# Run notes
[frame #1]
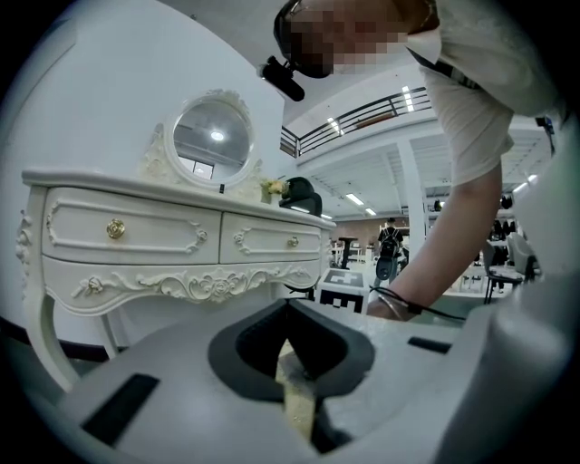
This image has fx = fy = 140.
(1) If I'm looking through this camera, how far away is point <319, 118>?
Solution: 126.5 in.
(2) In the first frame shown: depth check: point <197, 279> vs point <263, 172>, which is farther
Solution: Point <263, 172>.
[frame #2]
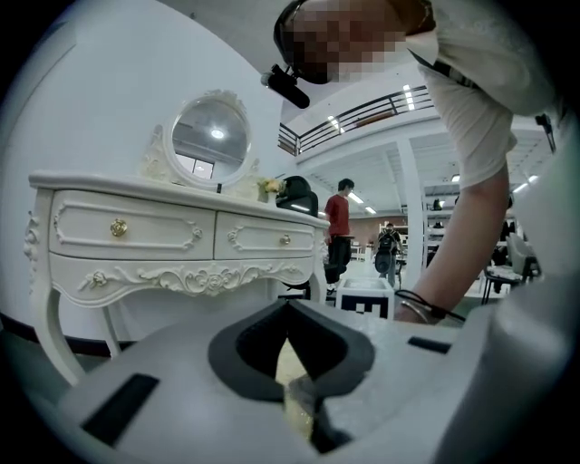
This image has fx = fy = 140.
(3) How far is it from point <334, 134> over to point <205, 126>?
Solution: 130.7 in.
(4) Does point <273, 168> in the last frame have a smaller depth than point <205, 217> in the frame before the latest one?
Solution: No.
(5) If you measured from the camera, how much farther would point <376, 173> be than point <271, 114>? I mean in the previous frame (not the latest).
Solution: 87.9 in.
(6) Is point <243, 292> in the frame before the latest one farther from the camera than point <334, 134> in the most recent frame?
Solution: No.
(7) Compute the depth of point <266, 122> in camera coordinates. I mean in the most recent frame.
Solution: 35.2 in.
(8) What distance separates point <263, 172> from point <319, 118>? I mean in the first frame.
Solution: 153.4 in.
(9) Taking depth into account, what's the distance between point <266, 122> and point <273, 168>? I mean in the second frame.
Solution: 15.7 in.
